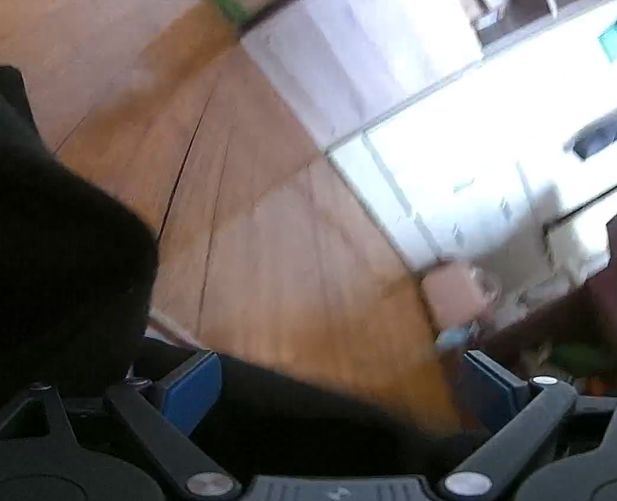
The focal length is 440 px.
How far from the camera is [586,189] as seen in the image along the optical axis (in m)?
1.59

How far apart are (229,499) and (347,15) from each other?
4.339ft

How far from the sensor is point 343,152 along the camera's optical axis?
141.5 cm

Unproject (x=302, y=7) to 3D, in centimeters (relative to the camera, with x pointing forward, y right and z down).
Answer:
(114.1, -2.6, -70.0)

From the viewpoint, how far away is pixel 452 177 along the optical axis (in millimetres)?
1502

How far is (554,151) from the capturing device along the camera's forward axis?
1.46 metres

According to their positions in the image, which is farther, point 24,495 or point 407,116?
point 407,116

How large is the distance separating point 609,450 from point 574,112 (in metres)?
1.69

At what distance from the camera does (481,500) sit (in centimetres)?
5.7

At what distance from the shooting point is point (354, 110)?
133.1 centimetres

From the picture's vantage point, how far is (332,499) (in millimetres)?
60

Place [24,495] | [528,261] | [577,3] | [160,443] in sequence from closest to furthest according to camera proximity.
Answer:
[24,495] → [160,443] → [577,3] → [528,261]

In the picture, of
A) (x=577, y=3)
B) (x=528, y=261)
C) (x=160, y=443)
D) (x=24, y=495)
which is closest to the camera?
(x=24, y=495)

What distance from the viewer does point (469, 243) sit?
1.68 meters

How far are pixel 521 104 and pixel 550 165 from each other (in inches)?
12.03

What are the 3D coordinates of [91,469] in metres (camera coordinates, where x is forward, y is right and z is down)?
(0.063, -0.038, 0.037)

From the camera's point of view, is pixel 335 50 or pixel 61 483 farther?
pixel 335 50

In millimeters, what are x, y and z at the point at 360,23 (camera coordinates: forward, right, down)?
(1173, 142, -670)

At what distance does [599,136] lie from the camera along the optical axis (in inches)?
53.95

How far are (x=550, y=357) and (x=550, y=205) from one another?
672mm

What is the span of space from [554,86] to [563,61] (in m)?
0.10

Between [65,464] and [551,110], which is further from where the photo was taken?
[551,110]

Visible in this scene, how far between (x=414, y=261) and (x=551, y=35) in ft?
3.30
